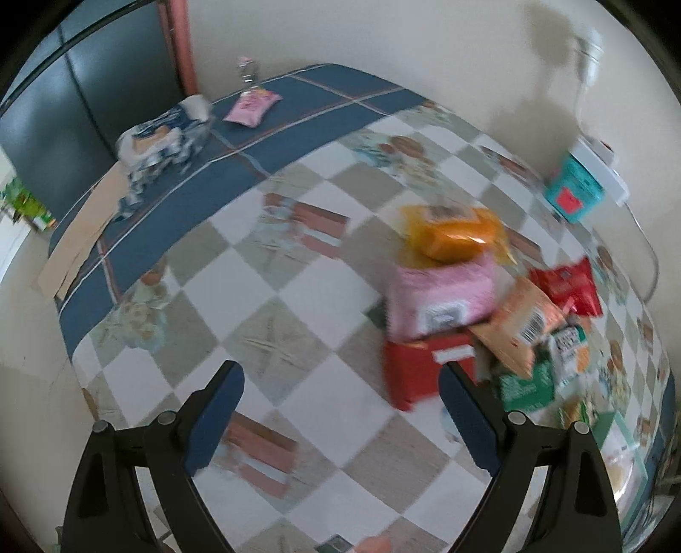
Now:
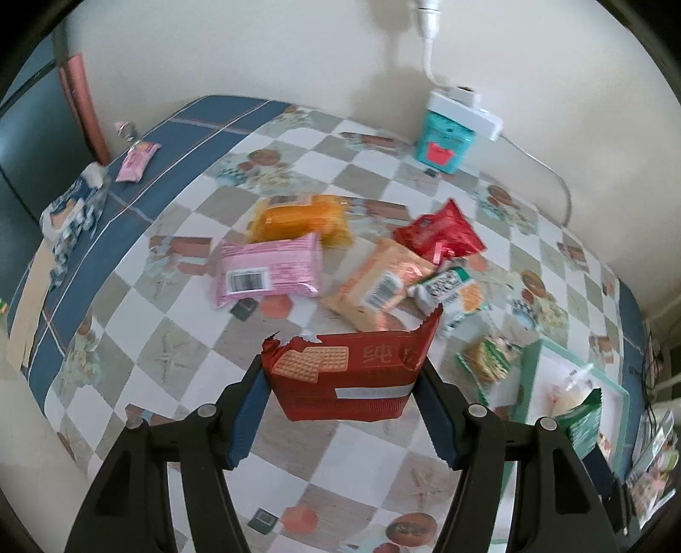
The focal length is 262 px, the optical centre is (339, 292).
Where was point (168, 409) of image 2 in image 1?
[257, 411]
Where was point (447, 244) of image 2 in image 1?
[576, 301]
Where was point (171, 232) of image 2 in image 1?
[294, 196]
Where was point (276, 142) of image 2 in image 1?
[418, 134]
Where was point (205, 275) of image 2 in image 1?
[338, 260]
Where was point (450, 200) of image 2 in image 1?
[585, 258]
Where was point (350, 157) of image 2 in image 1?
[491, 176]
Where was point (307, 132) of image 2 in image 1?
[448, 133]
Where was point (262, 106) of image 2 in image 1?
[396, 91]
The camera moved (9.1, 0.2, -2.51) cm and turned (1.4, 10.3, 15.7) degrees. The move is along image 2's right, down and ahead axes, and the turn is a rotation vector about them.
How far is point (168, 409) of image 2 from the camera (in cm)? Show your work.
In image 1: (257, 411)
Lens distortion: too large to triangulate
Depth by eye: about 18.3 cm
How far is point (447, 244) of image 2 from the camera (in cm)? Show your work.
In image 1: (576, 301)
Lens distortion: too large to triangulate
Depth by eye: about 25.7 cm
